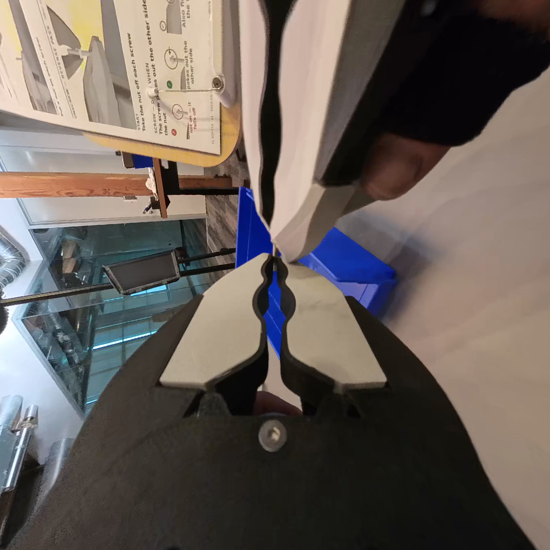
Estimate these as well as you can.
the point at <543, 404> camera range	0.185 meters
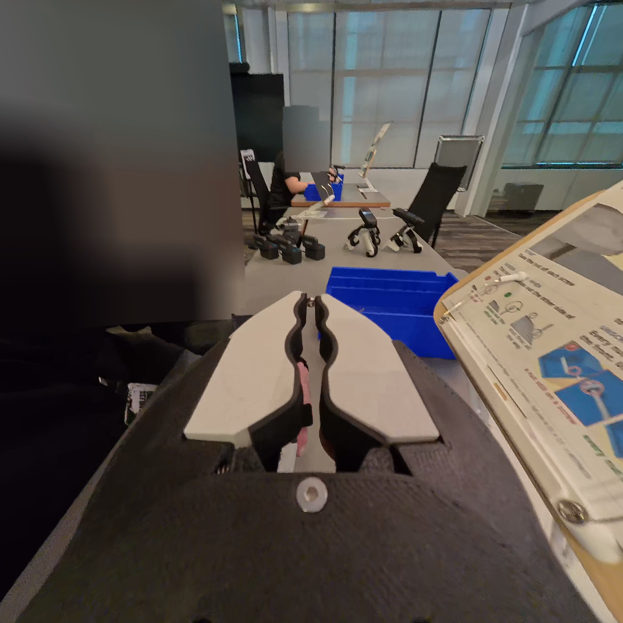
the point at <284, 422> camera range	0.070 meters
